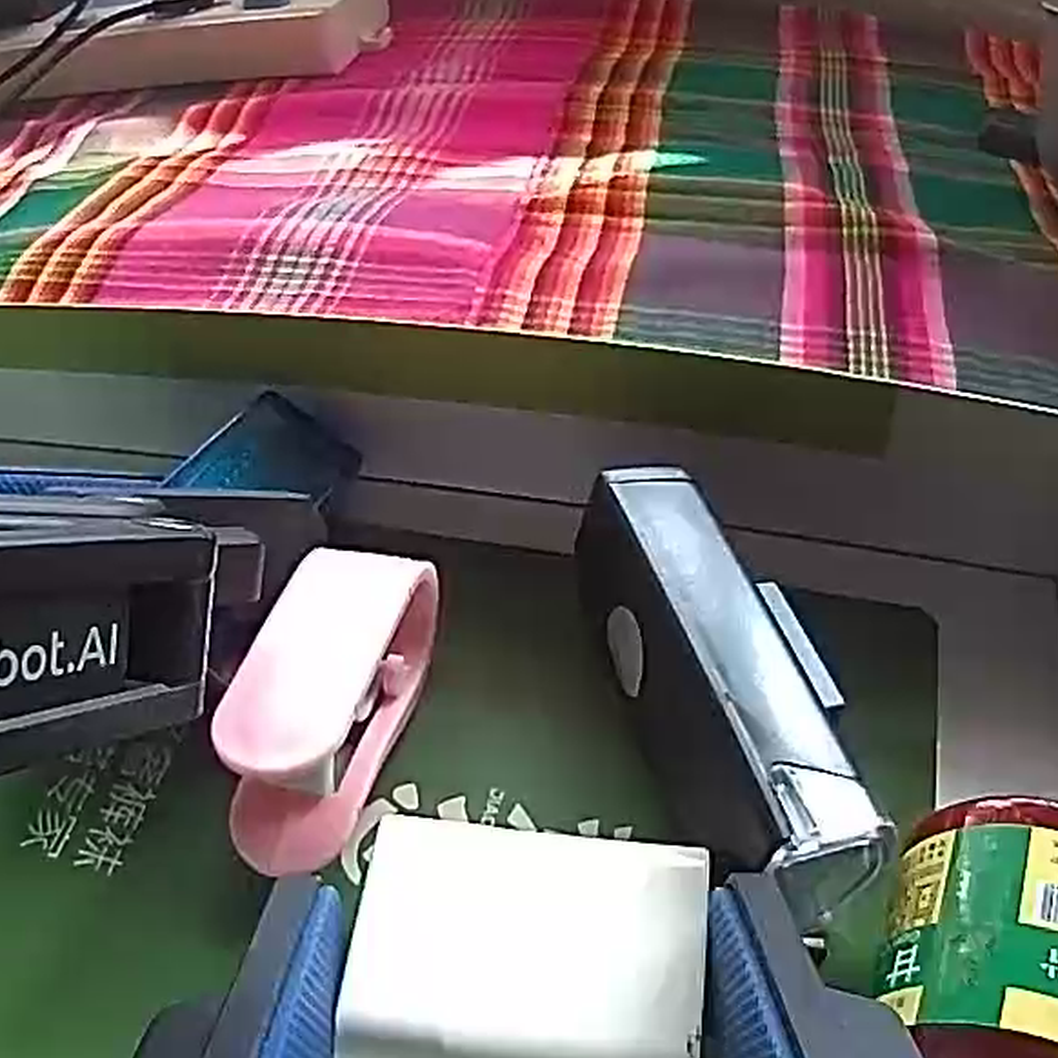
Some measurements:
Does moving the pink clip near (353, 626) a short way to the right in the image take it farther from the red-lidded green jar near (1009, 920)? no
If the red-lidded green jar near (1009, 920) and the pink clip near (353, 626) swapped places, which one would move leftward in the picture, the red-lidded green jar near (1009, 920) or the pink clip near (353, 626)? the red-lidded green jar
